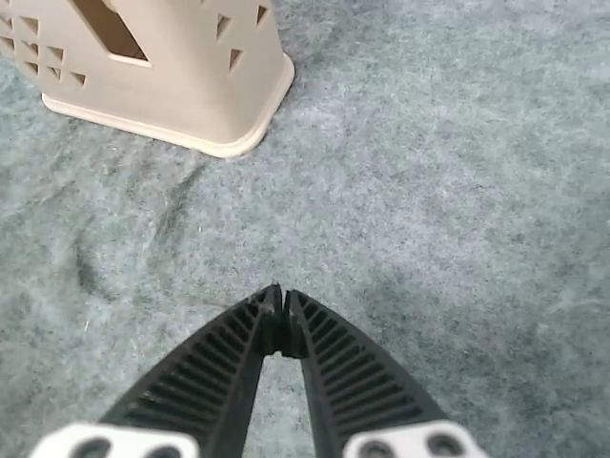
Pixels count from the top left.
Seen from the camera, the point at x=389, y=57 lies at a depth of 228 mm.
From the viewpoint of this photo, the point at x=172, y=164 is 218 mm away.
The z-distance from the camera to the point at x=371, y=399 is 87 mm.
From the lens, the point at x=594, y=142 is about 189 mm away.
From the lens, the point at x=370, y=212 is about 192 mm away.
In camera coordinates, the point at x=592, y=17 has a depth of 219 mm.
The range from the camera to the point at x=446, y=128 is 204 mm.
